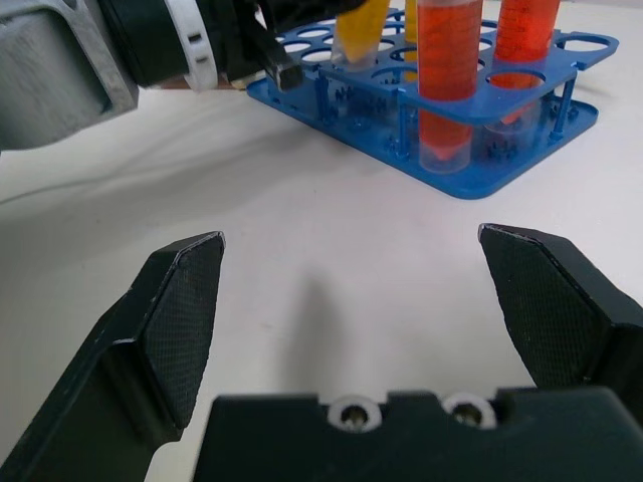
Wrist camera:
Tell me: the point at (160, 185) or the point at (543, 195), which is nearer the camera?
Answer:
point at (543, 195)
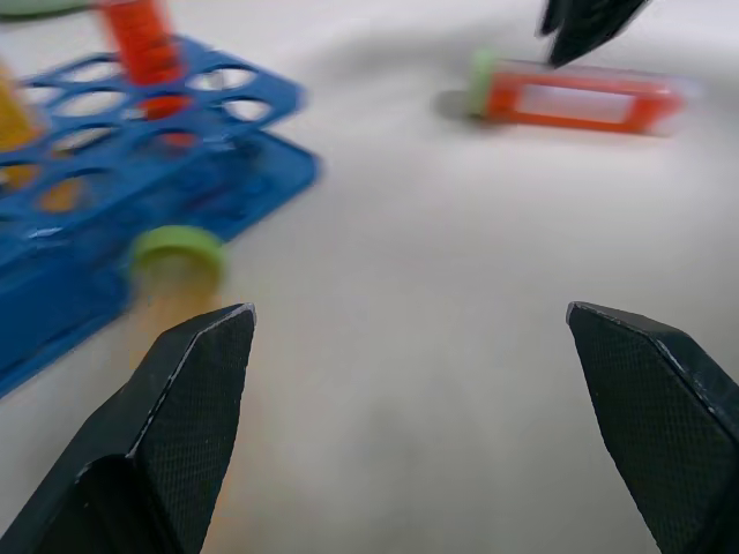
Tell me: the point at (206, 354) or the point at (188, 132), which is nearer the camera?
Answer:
point at (206, 354)
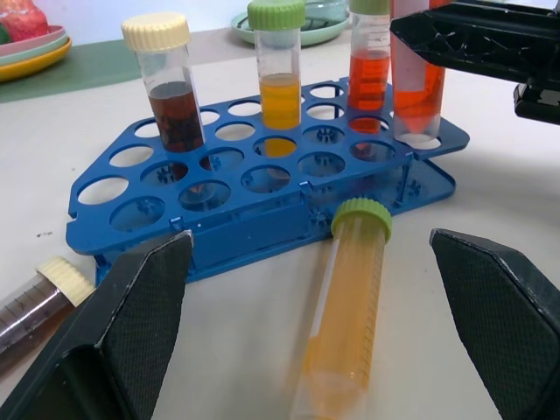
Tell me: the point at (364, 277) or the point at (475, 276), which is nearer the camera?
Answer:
point at (475, 276)
